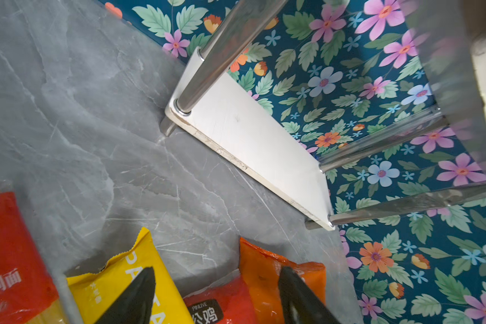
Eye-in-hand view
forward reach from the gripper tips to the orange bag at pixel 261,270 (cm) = 15
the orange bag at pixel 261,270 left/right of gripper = right
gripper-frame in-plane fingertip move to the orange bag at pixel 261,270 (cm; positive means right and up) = [7, -20]
